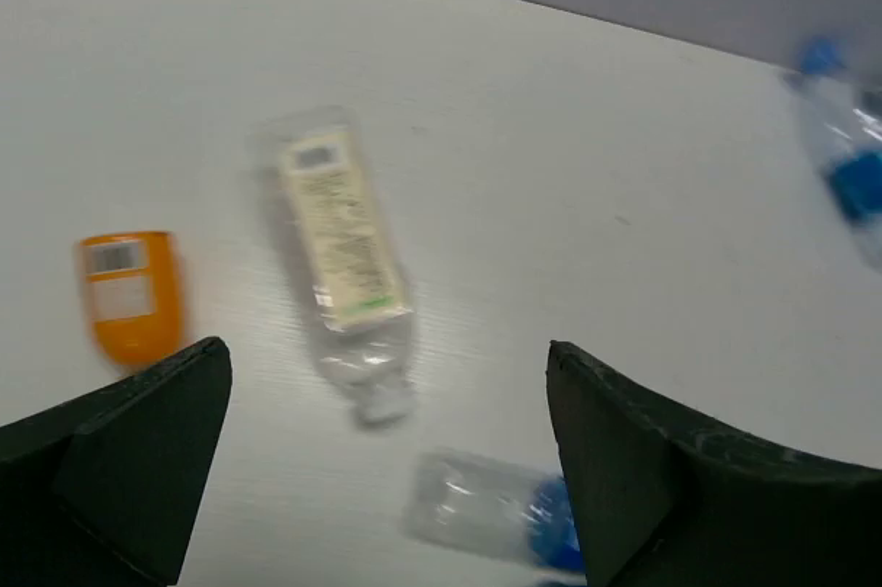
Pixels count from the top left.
- end effector lateral offset to the orange bottle at [128, 268]: Left by 17.8 cm
- the orange bottle at [128, 268] along-axis offset from fingertips: 16.4 cm
